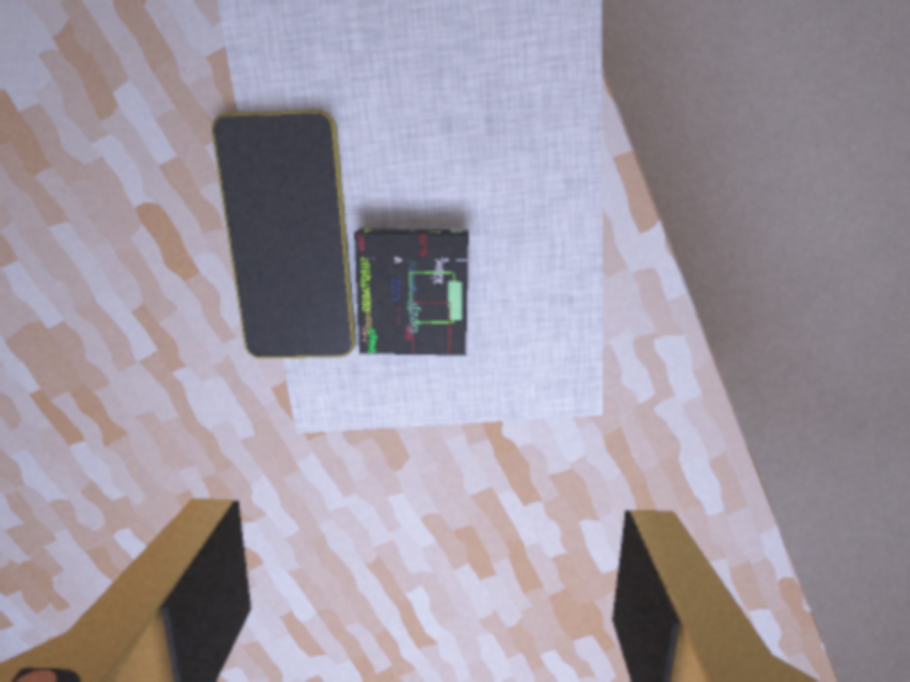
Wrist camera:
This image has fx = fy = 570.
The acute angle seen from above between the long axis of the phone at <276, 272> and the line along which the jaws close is 87°.
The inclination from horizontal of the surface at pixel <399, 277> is 0°.
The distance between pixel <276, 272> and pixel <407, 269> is 9cm.
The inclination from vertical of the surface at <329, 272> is 90°.
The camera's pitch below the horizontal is 72°.
